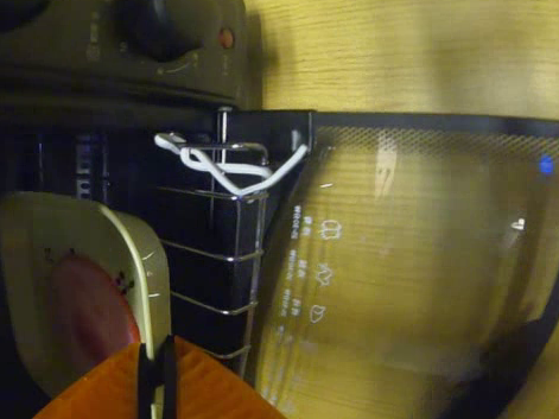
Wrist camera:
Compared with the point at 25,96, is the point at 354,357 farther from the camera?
Yes.
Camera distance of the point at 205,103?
The point at 205,103 sits about 15.6 cm away.
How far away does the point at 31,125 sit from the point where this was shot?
About 9.2 cm from the camera.
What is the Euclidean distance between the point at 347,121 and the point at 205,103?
Just about 7.1 cm.
